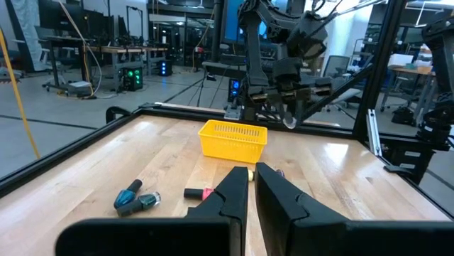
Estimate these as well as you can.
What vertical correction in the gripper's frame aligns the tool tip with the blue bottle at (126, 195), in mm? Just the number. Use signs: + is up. -157
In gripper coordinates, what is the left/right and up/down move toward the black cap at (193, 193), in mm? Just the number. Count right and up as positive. [-69, -170]
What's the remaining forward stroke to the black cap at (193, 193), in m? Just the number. 0.223
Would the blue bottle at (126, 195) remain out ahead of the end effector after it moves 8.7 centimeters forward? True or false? true
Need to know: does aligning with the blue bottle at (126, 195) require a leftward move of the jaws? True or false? true
